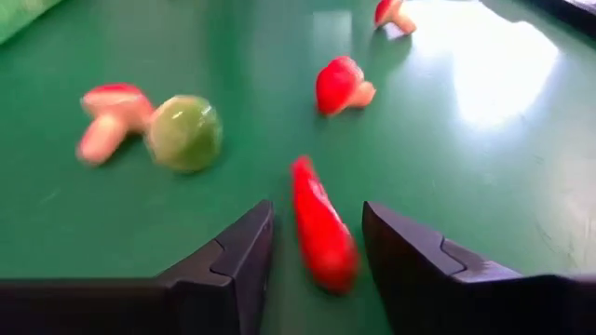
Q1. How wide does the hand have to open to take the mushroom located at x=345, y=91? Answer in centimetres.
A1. I'd estimate 2.9 centimeters.

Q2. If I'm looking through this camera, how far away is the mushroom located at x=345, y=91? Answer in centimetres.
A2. That's 15.0 centimeters.

